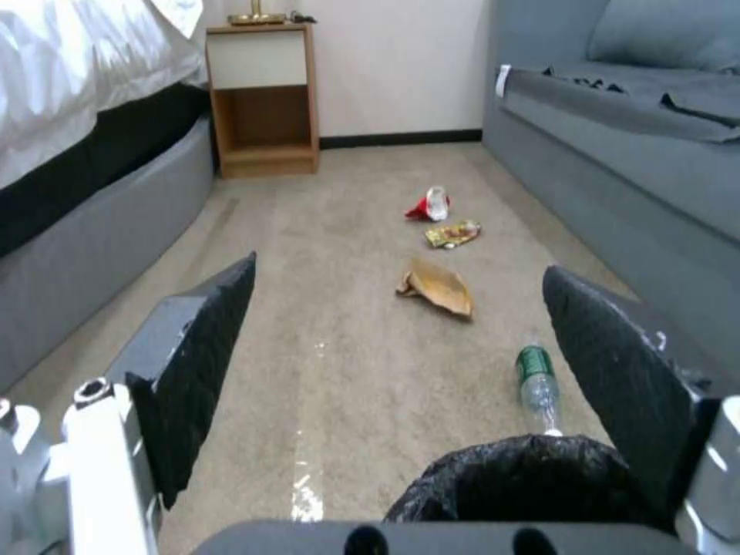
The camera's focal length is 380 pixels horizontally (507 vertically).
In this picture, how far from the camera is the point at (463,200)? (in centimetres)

133.5 cm

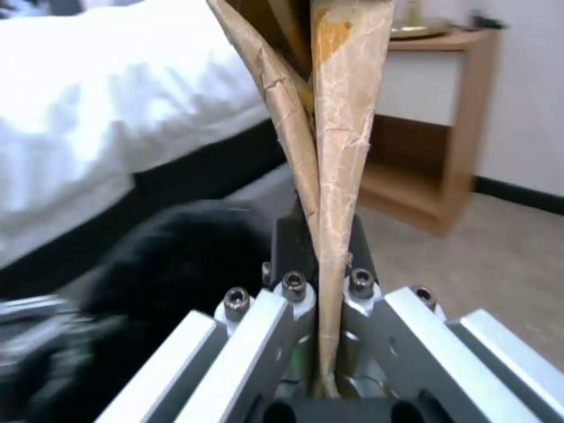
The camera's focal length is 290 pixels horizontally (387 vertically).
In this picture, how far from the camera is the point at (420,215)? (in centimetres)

95.0 cm

